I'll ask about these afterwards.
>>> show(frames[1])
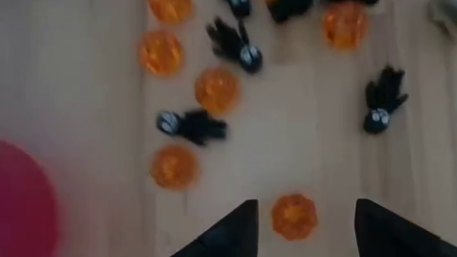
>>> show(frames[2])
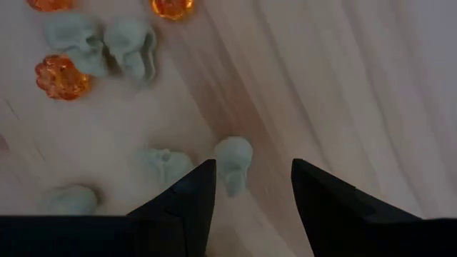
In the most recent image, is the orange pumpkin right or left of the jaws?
left
